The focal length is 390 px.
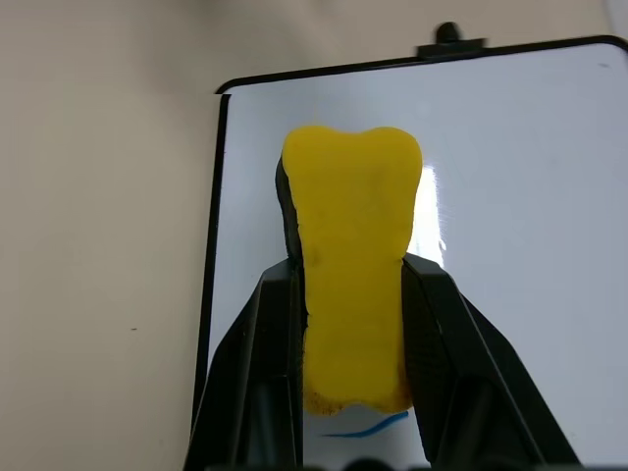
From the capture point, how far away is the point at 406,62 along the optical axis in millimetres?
175

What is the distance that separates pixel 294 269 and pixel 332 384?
0.088 ft

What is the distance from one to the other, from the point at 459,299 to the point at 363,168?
0.125ft

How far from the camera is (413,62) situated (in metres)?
0.175

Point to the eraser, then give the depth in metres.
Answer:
(351, 255), 0.088 metres

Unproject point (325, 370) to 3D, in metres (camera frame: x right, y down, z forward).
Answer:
(0.004, 0.030, 0.085)

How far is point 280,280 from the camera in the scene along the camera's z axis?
3.26 inches

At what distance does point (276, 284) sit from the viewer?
3.21 inches

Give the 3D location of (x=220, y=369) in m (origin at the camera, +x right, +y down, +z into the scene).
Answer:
(-0.015, 0.022, 0.064)

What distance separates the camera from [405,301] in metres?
0.084

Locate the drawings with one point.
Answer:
(381, 425)

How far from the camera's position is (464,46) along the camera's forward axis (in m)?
0.172

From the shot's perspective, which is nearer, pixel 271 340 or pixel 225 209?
pixel 271 340

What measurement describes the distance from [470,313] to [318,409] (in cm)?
4.0

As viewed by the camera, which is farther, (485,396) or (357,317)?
(357,317)

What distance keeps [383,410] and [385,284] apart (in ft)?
0.092

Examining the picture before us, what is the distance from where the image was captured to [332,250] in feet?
0.290

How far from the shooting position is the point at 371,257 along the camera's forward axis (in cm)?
8.8

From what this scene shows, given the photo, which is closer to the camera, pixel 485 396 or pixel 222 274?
pixel 485 396
